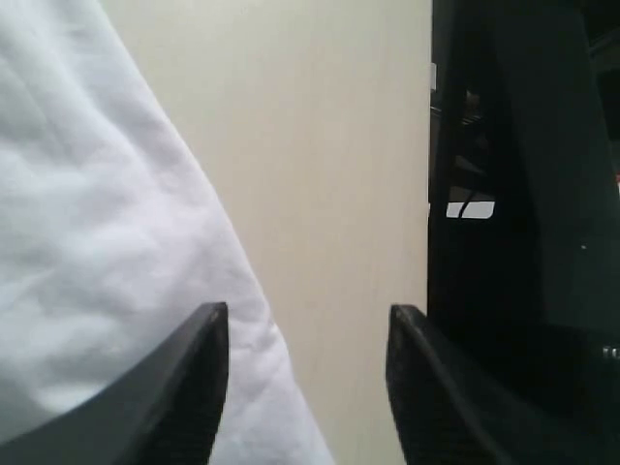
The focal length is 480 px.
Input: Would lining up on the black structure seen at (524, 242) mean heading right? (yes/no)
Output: Yes.
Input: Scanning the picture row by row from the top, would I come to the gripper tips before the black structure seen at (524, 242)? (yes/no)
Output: No.
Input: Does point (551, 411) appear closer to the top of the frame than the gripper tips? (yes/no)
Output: No.
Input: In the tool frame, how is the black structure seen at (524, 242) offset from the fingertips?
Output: Right 178 mm, down 93 mm, forward 264 mm.
